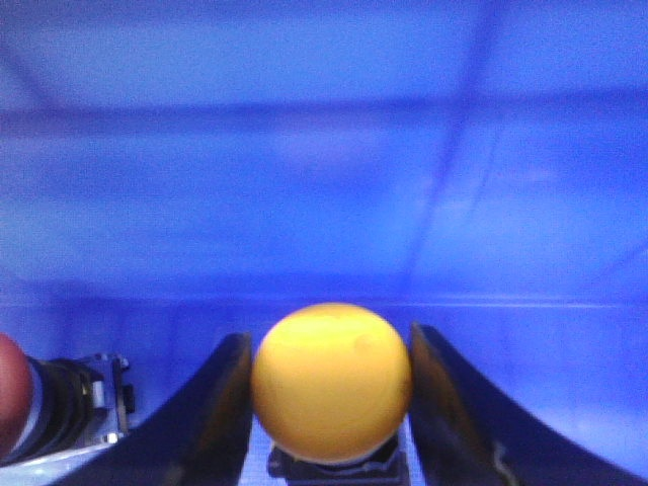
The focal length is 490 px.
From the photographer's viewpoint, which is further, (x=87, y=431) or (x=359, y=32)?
(x=87, y=431)

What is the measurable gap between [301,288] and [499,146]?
9.8cm

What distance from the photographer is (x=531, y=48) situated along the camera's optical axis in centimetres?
6.9

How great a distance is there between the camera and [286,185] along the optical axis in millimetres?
105

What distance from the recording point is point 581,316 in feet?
0.61

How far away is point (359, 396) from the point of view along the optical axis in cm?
9.7

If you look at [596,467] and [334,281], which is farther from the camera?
[334,281]

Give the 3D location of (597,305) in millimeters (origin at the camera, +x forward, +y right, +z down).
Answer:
(183, 98, 26)

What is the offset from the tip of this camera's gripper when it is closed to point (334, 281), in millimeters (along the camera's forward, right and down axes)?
(49, 1, -15)

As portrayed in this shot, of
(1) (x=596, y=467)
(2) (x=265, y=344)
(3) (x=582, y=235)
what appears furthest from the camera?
(3) (x=582, y=235)

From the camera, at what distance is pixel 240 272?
0.522 ft

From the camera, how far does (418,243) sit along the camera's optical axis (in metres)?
0.13

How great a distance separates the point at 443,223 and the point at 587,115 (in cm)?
4.4

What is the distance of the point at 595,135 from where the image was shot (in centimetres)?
8.7

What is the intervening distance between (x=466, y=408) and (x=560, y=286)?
4.03 inches

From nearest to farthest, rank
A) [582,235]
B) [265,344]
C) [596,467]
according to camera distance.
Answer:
[596,467], [265,344], [582,235]

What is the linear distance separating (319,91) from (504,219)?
0.205 feet

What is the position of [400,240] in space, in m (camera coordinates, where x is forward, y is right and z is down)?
(0.131, 0.019, 0.002)

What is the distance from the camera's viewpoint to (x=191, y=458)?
0.07 meters

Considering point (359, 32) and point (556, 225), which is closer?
point (359, 32)

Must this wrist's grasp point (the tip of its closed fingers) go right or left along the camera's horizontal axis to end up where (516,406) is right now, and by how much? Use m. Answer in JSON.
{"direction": "right", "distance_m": 0.029}

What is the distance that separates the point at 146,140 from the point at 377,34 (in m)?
0.05

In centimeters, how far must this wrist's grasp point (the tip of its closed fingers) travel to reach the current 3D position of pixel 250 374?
2.1

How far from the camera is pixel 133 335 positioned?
0.636 feet

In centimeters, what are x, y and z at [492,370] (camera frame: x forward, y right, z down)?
(18.2, 6.0, 5.0)

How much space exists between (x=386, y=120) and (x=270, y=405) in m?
0.06

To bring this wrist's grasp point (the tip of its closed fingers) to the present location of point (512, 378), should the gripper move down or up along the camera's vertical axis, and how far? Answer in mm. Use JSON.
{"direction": "down", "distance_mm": 21}
